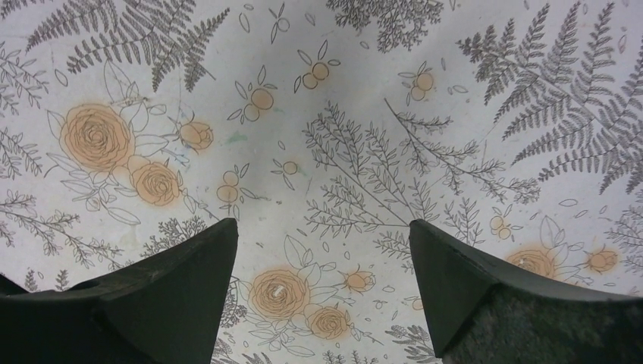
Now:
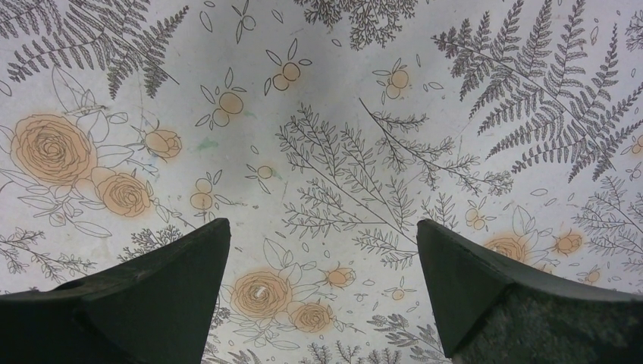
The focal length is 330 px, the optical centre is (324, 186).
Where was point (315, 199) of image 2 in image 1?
[338, 198]
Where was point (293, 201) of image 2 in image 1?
[316, 198]
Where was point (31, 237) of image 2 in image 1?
[68, 220]
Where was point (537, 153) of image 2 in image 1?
[566, 161]
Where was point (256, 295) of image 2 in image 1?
[274, 294]
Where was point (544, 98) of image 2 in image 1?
[571, 105]
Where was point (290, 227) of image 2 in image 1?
[311, 224]
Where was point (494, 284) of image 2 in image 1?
on the gripper
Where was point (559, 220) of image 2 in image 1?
[590, 234]
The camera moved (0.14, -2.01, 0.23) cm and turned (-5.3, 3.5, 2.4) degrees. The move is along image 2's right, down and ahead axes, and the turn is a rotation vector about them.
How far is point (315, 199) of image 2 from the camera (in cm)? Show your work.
Same point in image 1: (338, 198)
Lens distortion: small
With the camera's turn undone = (338, 198) rotated by (5.3, -3.5, -2.4) degrees = (318, 167)
Parallax in y = 167 - 199 = -32 px
Pixels from centre = 167 - 186 = -19 px
Depth = (focal length * move down - pixels from centre * move ahead) / parallax = (330 * (-2.01) - (-19) * 0.23) / (-32) = (-663.3 - (-4.37)) / (-32) = -658.93 / (-32) = 20.6 cm
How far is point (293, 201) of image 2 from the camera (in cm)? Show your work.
Same point in image 1: (316, 198)
Lens distortion: small
With the camera's turn undone = (316, 198) rotated by (5.3, -3.5, -2.4) degrees = (296, 168)
Parallax in y = 168 - 201 = -33 px
Pixels from centre = 168 - 186 = -18 px
Depth = (focal length * move down - pixels from centre * move ahead) / parallax = (330 * (-2.01) - (-18) * 0.23) / (-33) = (-663.3 - (-4.14)) / (-33) = -659.16 / (-33) = 20.0 cm
